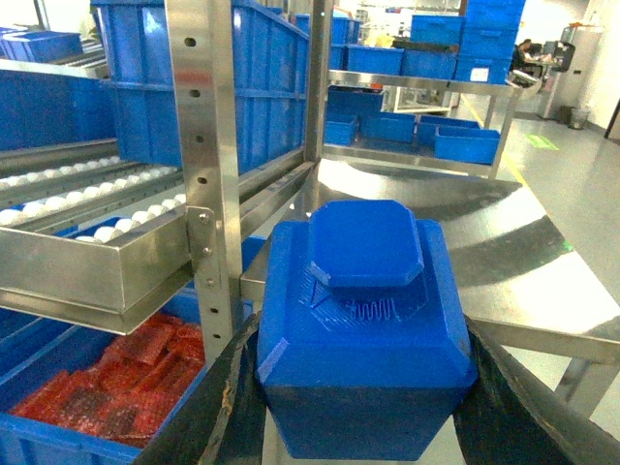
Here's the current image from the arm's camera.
Question: how far away is the perforated steel post near (208, 174) from the camera in this shot
Use centimetres. Not visible? Then just say "null".
Answer: 45.6

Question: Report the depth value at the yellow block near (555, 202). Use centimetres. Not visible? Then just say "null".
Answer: null

Question: At which pixel can you see a blue bin, and how far away, in centimetres? Not visible? Then just say "null".
Answer: (58, 430), 60.8 centimetres

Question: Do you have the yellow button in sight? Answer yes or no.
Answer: no

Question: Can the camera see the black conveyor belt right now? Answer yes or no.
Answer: no

Question: What depth would a depth sensor at the camera report for the desk near (504, 243) in centimetres? Not visible? Then just say "null".
Answer: 71.1

